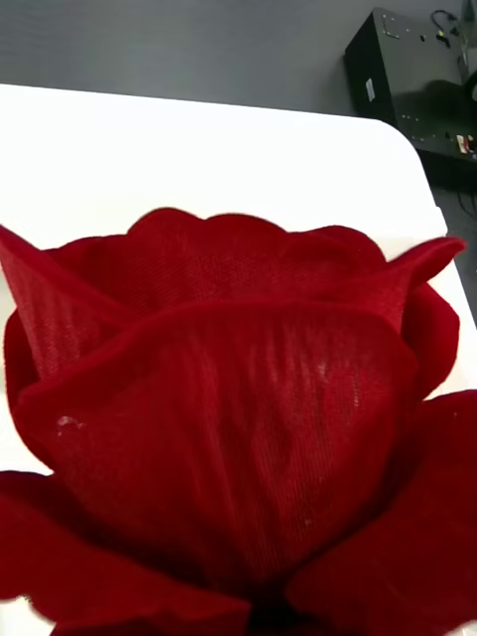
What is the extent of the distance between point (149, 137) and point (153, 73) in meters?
1.171

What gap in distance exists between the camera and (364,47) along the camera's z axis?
148.1 cm

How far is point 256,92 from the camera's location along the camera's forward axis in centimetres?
138.3

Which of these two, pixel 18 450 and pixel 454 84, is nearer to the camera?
pixel 18 450

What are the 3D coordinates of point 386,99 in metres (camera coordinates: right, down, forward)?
(0.548, -0.790, 1.391)

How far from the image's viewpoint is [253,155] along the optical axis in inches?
12.58

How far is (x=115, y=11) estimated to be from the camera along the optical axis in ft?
4.091

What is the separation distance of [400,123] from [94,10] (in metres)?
1.068

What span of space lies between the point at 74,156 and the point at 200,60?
1317mm

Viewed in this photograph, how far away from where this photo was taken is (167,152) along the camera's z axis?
0.290 metres

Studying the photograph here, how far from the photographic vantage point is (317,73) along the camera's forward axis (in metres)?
1.526

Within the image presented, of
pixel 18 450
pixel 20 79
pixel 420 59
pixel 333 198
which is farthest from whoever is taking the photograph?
pixel 420 59

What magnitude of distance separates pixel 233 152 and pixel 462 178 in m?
1.555

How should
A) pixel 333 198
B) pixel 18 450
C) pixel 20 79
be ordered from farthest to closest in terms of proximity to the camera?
pixel 20 79 → pixel 333 198 → pixel 18 450

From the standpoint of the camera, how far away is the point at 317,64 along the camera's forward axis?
5.053ft

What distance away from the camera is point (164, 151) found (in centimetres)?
28.9

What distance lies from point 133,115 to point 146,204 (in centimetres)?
7.3

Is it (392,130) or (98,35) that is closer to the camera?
(392,130)

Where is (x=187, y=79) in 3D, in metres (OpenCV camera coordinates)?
(-0.153, -0.793, 1.283)

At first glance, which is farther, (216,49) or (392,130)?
(216,49)

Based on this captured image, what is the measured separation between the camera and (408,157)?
1.296ft

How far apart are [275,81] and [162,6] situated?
1.500 ft

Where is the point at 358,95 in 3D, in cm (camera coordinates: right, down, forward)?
(49.0, -87.9, 152.2)
